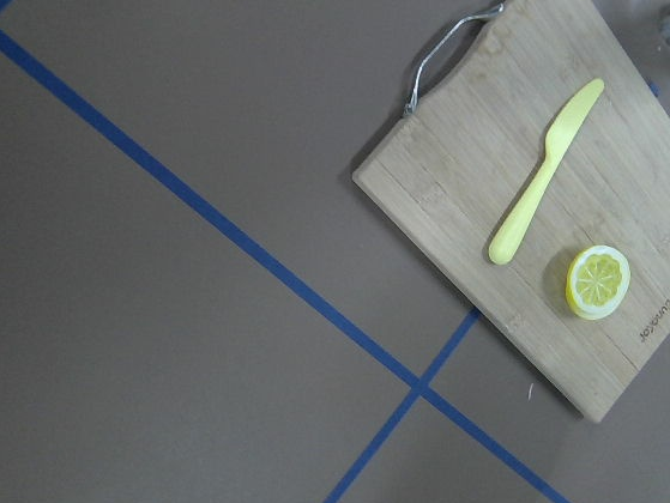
From the camera's viewpoint, the closer of point (578, 414) and point (367, 202) is point (367, 202).
From where the picture was taken, point (28, 16) is about 34.5 cm away.
In this image, the depth of point (639, 462) is roughly 55.5 cm.
The distance from the camera to point (252, 371) comes out to 42.1 cm.
